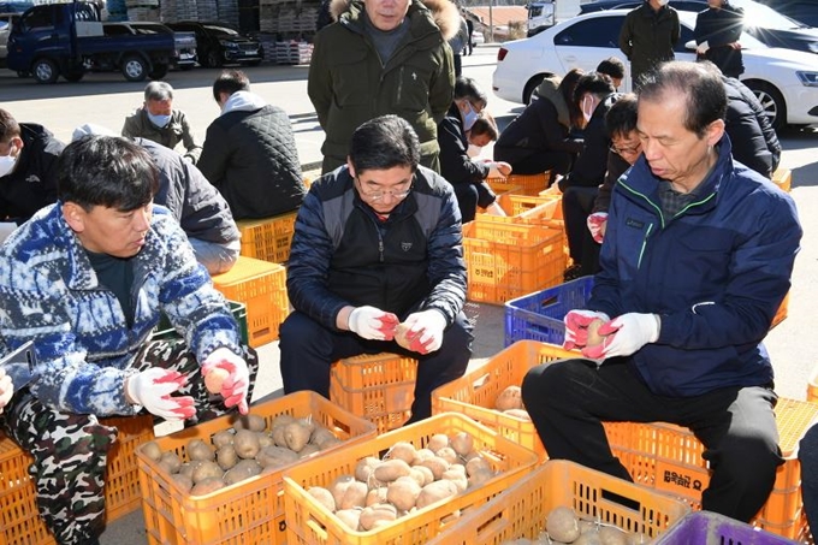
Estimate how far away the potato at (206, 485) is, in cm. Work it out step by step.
Edges: (190, 493), (223, 479)
Actual size: about 11.6 cm
Size in the image = sqrt((223 - 190)^2 + (493 - 479)^2) = 36 px
Focal length: about 850 px
Distance from the camera = focal length * actual size / size in the image = 850 * 11.6 / 36 = 273.9 cm
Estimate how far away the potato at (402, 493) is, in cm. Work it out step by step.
Edges: (404, 476), (404, 511)
Actual size: about 11.0 cm
Size in the image = 511 - 476 = 35 px
Distance from the camera = focal length * actual size / size in the image = 850 * 11.0 / 35 = 267.1 cm
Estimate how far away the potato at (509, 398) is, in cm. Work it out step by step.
Edges: (495, 405), (523, 405)
Actual size: about 11.3 cm
Size in the image = 523 - 495 = 28 px
Distance from the camera = focal length * actual size / size in the image = 850 * 11.3 / 28 = 343.0 cm
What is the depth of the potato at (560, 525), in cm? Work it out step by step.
Edges: (562, 506), (563, 543)
Actual size: about 11.0 cm
Size in the image = sqrt((563 - 562)^2 + (543 - 506)^2) = 37 px
Distance from the camera = focal length * actual size / size in the image = 850 * 11.0 / 37 = 252.7 cm
